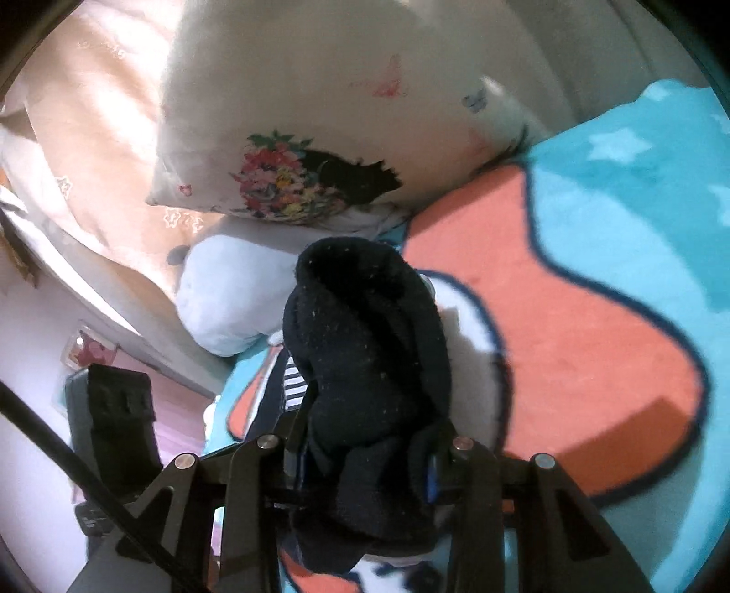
For this photo, is the spot at pixel column 521, row 263 or the spot at pixel column 249, row 374 closer to the camera? Answer in a sentence.
Answer:
That's the spot at pixel column 521, row 263.
camera to the spot at pixel column 282, row 271 distance pls
Tell me briefly.
Answer:
13.0 in from the camera.
Say the depth of the spot at pixel column 534, row 322. Answer in a sentence.
Answer:
It's roughly 5.0 in from the lens.
